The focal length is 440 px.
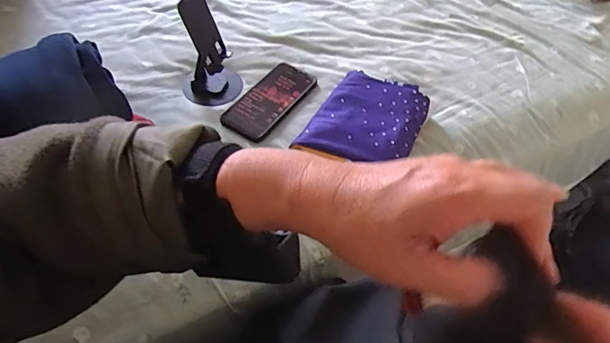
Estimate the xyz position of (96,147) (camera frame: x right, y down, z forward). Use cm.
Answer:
(-11.8, -1.4, 26.2)

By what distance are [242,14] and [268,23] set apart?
56 millimetres

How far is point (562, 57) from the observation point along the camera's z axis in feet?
2.666

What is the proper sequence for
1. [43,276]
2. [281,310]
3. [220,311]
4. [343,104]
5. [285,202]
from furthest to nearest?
1. [343,104]
2. [281,310]
3. [220,311]
4. [43,276]
5. [285,202]

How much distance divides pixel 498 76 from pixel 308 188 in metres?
0.666

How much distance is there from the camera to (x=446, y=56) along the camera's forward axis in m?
0.803

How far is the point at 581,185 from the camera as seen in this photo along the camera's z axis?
85.6 centimetres

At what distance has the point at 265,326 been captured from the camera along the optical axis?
59.2 centimetres

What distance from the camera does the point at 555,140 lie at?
72.3cm

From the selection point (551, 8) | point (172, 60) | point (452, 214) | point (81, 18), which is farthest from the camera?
point (551, 8)

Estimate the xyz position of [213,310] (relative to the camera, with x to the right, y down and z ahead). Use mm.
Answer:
(-106, 163, 532)

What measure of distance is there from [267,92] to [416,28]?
356mm

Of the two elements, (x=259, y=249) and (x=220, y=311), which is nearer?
(x=259, y=249)

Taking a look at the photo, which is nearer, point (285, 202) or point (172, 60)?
point (285, 202)

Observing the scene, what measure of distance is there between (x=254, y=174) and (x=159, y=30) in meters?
0.671

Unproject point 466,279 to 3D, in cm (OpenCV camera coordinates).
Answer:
(7.7, 5.1, 20.6)

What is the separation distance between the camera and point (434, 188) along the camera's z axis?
0.663 feet

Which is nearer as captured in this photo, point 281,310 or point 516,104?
point 281,310

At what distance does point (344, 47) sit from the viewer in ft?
2.652

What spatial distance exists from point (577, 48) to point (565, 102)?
0.567 ft

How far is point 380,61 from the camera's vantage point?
0.782 metres

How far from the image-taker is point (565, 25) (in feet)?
2.891

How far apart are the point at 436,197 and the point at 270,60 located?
619 millimetres
